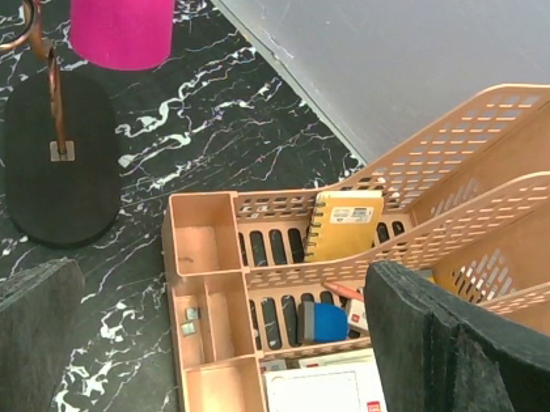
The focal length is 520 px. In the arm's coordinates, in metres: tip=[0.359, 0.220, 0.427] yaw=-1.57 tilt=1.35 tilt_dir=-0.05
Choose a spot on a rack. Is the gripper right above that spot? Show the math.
Rack: pixel (504, 203)
Spot straight below the gripper: (139, 409)
Offset right in the image ≈ 0.280 m
Offset up in the image ≈ 0.144 m
Image right, in the arm's axes = (cos(yaw), sin(yaw)) = (cos(-1.57), sin(-1.57)) = (0.001, -1.000)
Image up, in the arm's axes = (-sin(yaw), cos(yaw)) = (1.000, 0.001)
Move = offset right * image right + offset up * image up = 0.280 * (0.001, -1.000) + 0.144 * (1.000, 0.001) = (0.144, -0.280) m
Goal = tip + move = (0.359, 0.220) + (0.144, -0.280) = (0.503, -0.060) m
Length of the move = sqrt(0.144^2 + (-0.280)^2) = 0.315 m
Lined up (within 0.02 m)? 0.315 >= 0.02, so no
